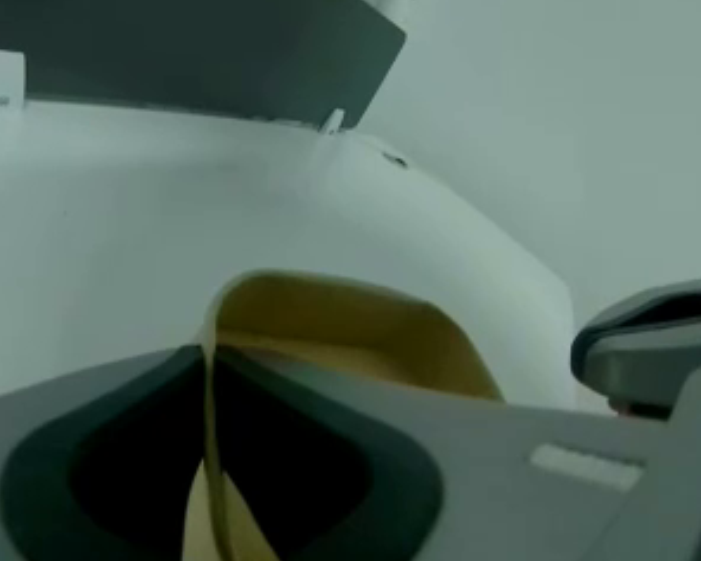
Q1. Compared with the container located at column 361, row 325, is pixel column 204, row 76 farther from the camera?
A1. Yes

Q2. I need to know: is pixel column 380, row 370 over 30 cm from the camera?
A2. No

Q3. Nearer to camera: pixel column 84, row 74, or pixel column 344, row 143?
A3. Pixel column 84, row 74

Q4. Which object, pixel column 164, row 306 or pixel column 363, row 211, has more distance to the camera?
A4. Pixel column 363, row 211

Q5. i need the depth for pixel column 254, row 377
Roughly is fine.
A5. 10 cm

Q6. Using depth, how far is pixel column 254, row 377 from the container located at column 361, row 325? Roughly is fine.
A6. 10 cm

